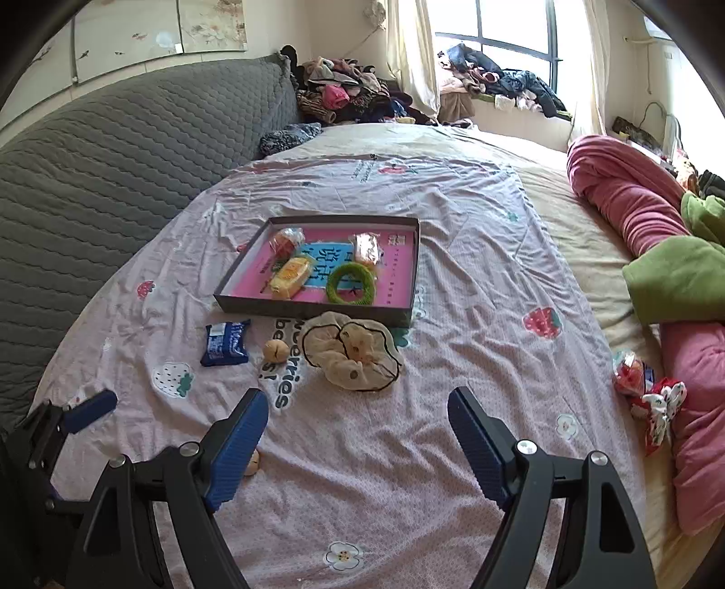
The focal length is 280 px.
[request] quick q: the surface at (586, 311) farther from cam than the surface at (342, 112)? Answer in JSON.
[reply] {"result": false}
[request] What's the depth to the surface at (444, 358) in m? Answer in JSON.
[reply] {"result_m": 0.315}
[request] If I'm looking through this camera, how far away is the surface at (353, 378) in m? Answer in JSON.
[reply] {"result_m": 0.281}
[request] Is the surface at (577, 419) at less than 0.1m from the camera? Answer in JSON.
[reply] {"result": false}
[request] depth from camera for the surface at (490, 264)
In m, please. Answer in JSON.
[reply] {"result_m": 0.423}
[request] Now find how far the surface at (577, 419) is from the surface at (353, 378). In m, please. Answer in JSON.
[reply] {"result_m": 0.266}
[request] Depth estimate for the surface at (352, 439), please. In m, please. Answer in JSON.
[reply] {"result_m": 0.257}
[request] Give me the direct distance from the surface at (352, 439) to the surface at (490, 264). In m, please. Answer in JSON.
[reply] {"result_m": 0.350}
